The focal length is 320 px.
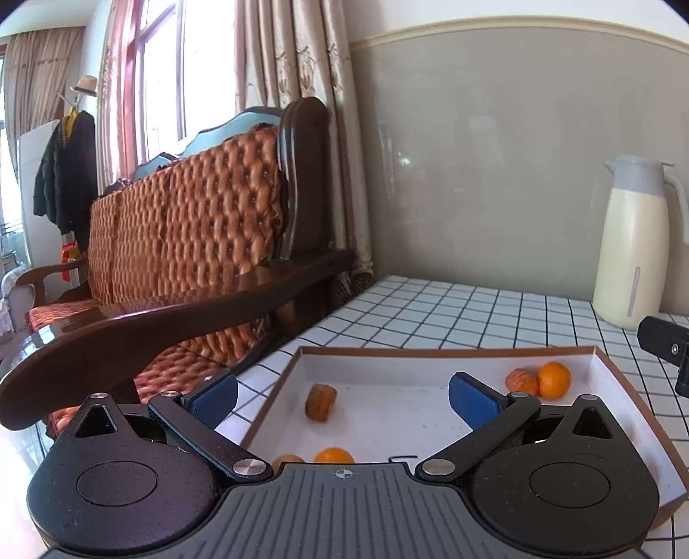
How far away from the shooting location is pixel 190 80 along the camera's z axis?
106.6cm

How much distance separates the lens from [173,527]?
39 mm

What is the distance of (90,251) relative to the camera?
1362 mm

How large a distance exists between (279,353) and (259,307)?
0.09m

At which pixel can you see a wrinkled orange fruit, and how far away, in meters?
(521, 382), 0.277 meters

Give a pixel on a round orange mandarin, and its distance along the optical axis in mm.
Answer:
[554, 380], 263 mm

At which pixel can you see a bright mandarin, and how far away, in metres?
(333,454), 0.216 metres

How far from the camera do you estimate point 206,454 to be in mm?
63

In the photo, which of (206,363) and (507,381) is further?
(206,363)

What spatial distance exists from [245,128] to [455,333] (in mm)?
651

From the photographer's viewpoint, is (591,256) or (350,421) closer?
(350,421)

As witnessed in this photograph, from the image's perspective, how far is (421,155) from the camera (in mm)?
617

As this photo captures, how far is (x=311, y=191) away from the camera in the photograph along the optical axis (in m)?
0.63

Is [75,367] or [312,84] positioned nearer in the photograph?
[75,367]

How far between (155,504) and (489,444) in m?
0.07

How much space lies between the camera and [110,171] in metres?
1.34

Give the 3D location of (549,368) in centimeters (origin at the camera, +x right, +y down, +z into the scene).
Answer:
(20.6, 7.1, 27.2)

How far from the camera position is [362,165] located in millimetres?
665

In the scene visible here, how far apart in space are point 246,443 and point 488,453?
196mm

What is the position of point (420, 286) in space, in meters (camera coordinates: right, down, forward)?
(0.149, -0.023, 0.629)
